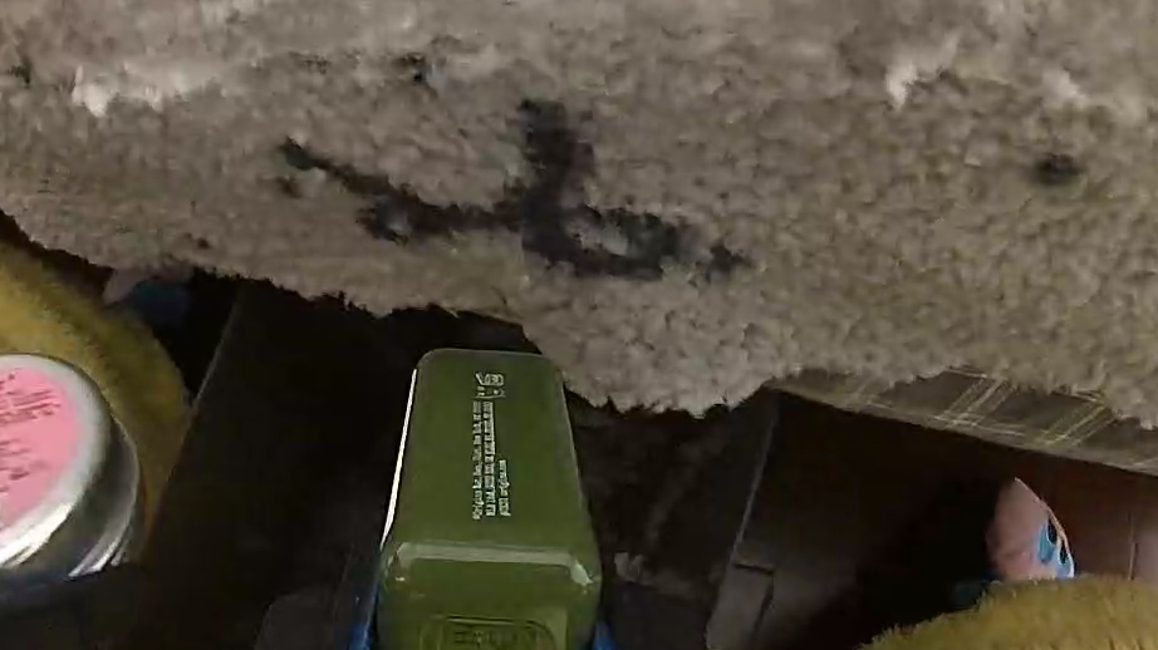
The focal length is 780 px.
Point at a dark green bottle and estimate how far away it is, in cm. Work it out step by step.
Pixel: (489, 551)
Endpoints: (383, 548), (599, 563)
Apparent size = √((599 - 383)² + (563 - 548)²) = 217 px
Physical size ≈ 2.5 cm
Depth = focal length × physical size / apparent size = 780 × 2.5 / 217 = 9.0 cm
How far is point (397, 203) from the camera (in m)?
0.17
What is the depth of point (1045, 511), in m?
0.32
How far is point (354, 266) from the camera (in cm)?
20.7
